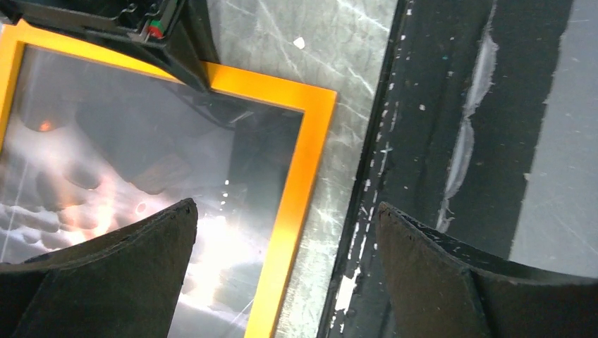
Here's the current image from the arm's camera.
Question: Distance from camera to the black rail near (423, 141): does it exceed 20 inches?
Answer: Nope.

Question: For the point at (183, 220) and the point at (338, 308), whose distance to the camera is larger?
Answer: The point at (338, 308).

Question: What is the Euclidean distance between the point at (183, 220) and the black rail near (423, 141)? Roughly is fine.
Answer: 8 inches.

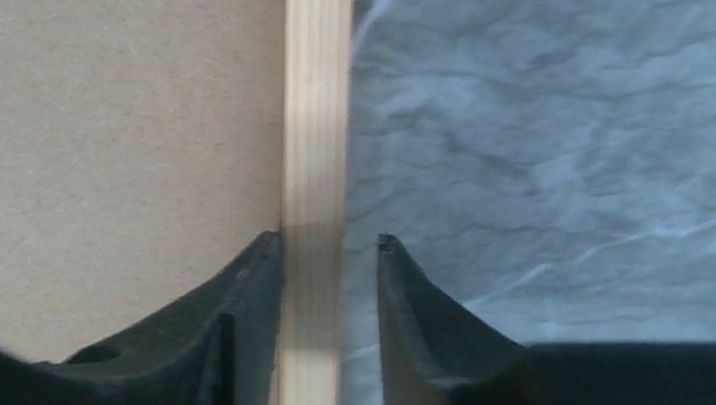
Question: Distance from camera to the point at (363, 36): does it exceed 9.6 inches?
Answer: Nope.

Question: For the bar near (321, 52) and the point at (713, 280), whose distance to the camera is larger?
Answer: The point at (713, 280).

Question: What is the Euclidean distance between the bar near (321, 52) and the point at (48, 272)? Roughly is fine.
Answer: 4 inches.

